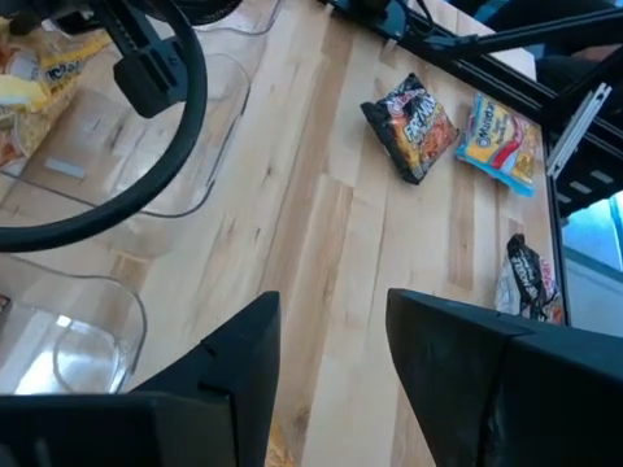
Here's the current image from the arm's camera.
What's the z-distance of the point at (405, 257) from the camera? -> 495 mm
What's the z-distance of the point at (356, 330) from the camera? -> 428 mm
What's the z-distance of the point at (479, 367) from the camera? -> 66 mm
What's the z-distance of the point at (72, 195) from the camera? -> 364 mm
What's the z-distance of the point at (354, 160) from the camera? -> 527 mm
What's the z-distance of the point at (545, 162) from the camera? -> 715 mm
